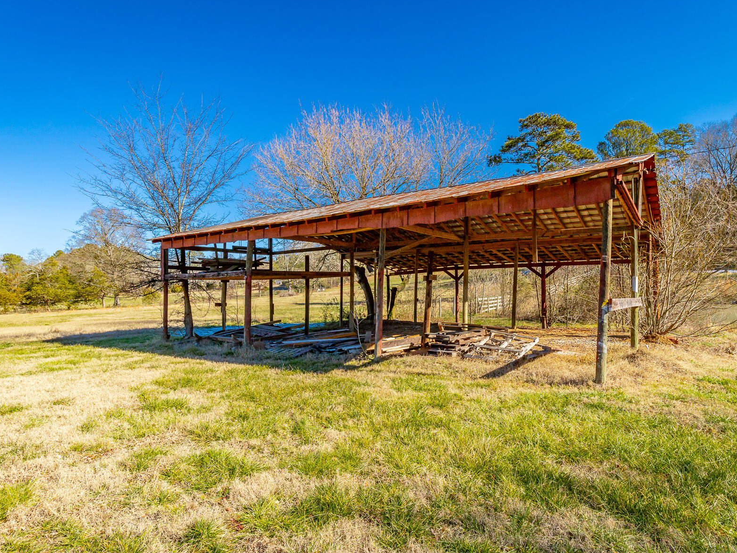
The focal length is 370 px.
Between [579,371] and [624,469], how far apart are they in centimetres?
384

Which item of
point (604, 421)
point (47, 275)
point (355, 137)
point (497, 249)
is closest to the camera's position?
point (604, 421)

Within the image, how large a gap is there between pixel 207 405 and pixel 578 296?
16.5m

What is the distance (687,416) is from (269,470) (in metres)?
5.20

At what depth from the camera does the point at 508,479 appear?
3.14 meters

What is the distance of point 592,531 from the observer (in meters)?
2.46

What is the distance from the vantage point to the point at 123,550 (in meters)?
2.48

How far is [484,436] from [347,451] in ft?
5.08

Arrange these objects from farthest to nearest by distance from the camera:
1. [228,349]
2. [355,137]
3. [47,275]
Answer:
[47,275] > [355,137] > [228,349]

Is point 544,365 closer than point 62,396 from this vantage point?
No

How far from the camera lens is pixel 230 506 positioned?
2980mm

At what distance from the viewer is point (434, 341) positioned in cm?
961

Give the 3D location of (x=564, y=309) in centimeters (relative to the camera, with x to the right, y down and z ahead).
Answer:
(930, 158, 1708)

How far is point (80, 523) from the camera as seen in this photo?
281cm

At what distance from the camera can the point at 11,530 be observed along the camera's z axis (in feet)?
9.09

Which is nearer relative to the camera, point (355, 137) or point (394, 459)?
point (394, 459)

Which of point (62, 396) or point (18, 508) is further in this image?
point (62, 396)

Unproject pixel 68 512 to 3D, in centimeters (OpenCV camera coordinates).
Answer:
(-235, 186, 296)

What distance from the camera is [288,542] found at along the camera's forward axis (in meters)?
2.51

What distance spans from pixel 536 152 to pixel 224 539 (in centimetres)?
2887

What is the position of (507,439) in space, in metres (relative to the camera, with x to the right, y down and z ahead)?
(1.56, 1.82, 3.99)

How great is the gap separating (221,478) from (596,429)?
4097 millimetres

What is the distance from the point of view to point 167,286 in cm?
1350
